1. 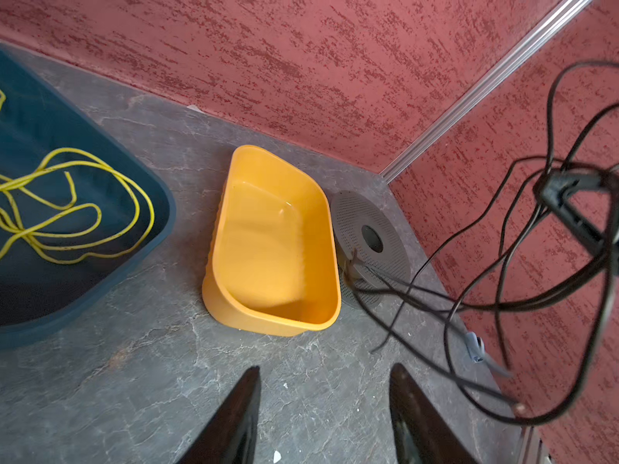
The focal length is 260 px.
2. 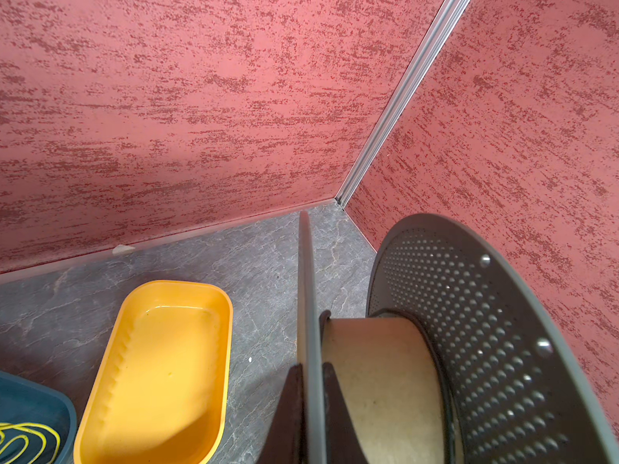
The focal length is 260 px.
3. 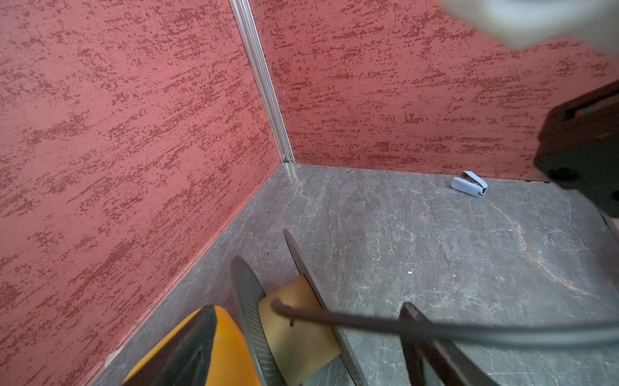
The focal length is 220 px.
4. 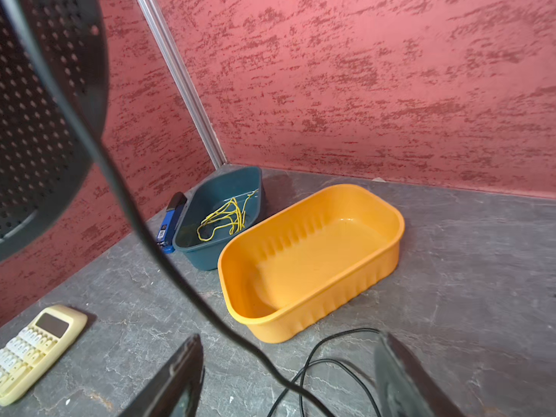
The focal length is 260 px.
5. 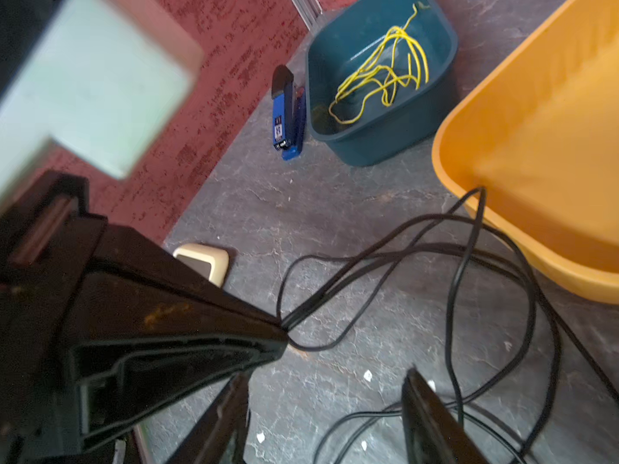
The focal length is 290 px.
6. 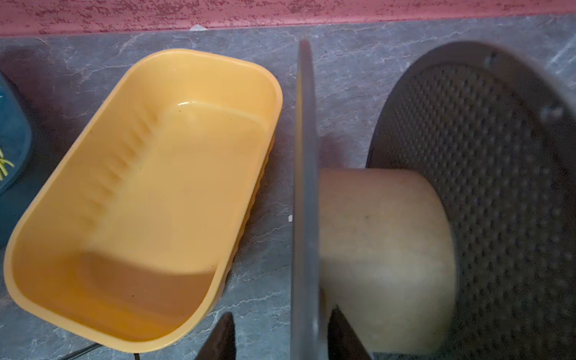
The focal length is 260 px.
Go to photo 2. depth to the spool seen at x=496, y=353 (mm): 87
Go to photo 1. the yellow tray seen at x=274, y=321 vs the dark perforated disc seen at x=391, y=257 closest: yellow tray
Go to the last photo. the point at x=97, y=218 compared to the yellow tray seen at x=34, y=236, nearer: yellow tray seen at x=34, y=236
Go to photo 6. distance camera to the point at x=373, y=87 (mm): 335
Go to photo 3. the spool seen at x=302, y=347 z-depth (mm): 217
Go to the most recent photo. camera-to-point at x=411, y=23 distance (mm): 385
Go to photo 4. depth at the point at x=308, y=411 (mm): 258
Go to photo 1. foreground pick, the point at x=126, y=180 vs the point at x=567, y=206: point at x=567, y=206
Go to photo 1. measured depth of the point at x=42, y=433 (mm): 187
